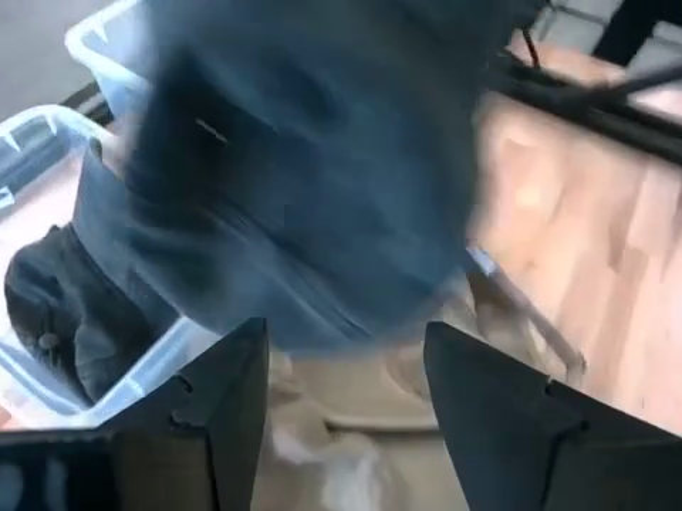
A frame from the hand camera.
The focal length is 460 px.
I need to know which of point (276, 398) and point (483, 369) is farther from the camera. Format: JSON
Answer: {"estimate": "point (276, 398)"}
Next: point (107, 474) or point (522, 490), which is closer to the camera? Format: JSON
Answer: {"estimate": "point (107, 474)"}
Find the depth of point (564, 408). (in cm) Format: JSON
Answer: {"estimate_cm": 6.8}
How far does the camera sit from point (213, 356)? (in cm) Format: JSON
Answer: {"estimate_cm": 8.1}
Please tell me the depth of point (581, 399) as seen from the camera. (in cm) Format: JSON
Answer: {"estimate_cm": 7.1}
